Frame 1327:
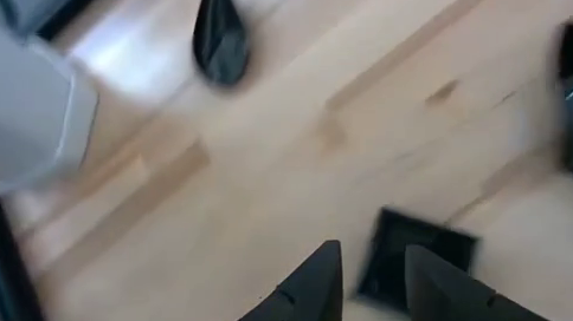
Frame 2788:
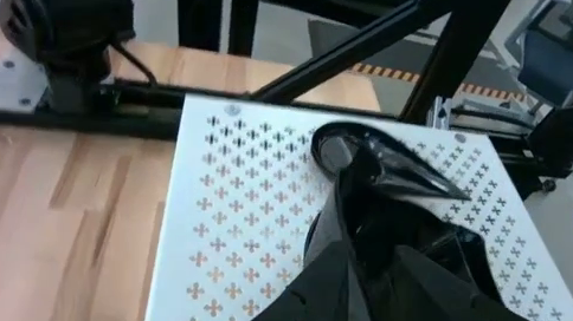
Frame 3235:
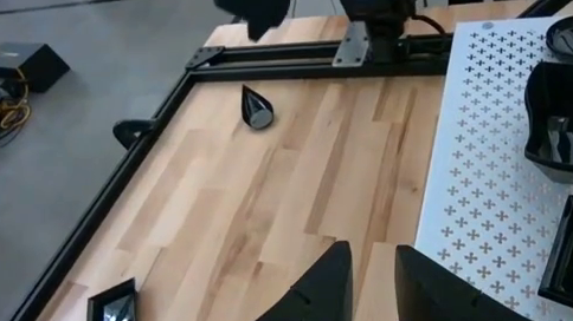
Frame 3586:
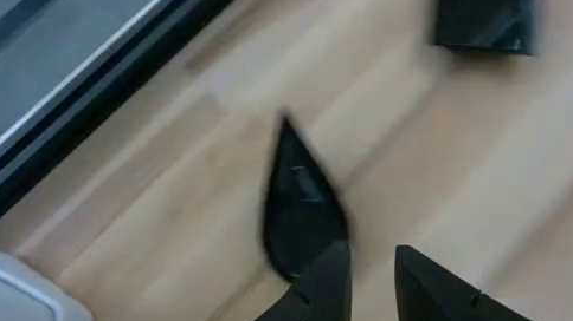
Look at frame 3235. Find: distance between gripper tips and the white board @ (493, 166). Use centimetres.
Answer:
18.7
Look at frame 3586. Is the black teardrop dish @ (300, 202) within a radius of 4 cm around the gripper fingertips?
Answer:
No
